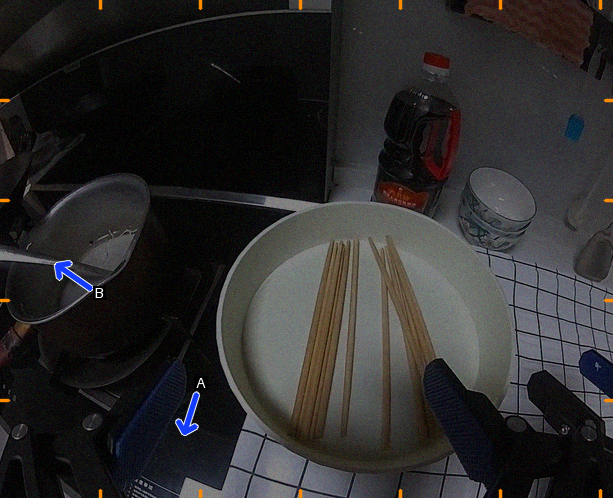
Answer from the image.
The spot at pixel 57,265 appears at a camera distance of 24 cm.
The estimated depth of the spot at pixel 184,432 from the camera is 24 cm.
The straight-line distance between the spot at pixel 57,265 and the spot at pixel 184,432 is 22 cm.
